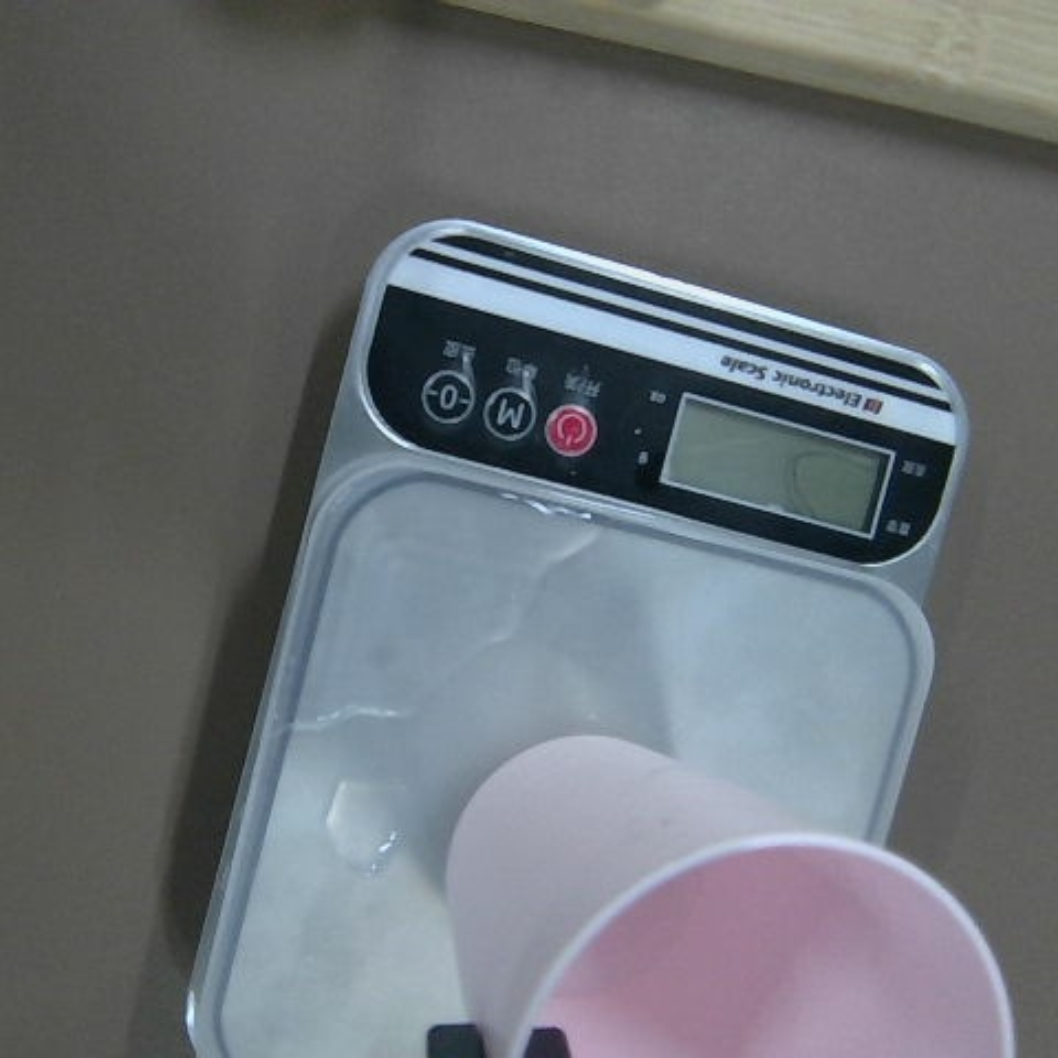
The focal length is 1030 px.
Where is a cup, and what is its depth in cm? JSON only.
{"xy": [587, 869], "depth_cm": 16.0}
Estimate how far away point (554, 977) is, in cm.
14.4
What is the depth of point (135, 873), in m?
0.252
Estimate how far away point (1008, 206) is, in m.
0.262
